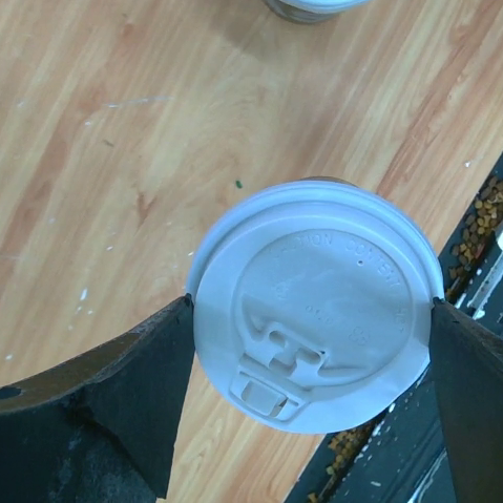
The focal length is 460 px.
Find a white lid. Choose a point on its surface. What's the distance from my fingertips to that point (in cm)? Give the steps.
Where the fingertips would meet: at (313, 308), depth ≈ 14.9 cm
White lid: at (314, 285), depth ≈ 14.5 cm
Forward = object depth - fingertip depth = 14.5 - 14.9 = -0.4 cm
Right of the fingertips ≈ 0.0 cm
Down from the fingertips ≈ -0.8 cm
Distance = √(forward² + right² + down²) = √((-0.4)² + 0.0² + (-0.8)²) = 0.9 cm
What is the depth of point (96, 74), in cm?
28.6
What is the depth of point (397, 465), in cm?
38.0
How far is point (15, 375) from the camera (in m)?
0.320
